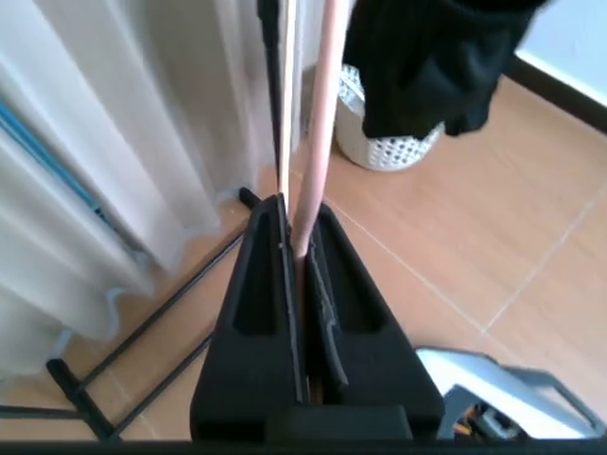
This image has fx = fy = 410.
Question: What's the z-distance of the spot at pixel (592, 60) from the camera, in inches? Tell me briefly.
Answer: The spot at pixel (592, 60) sits 53.9 inches from the camera.

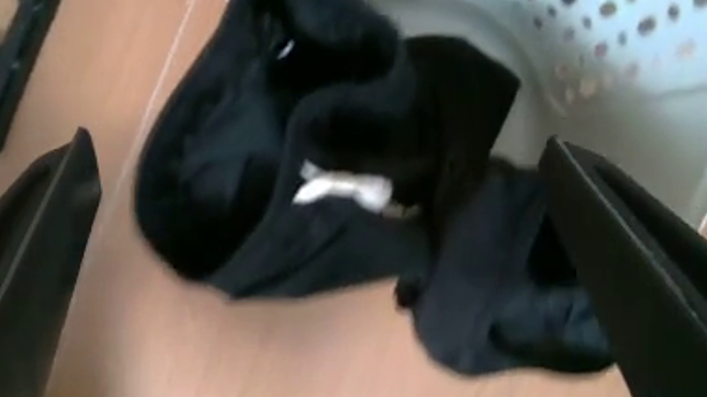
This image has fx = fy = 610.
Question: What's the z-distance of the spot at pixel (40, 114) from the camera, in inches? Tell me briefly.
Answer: The spot at pixel (40, 114) sits 28.1 inches from the camera.

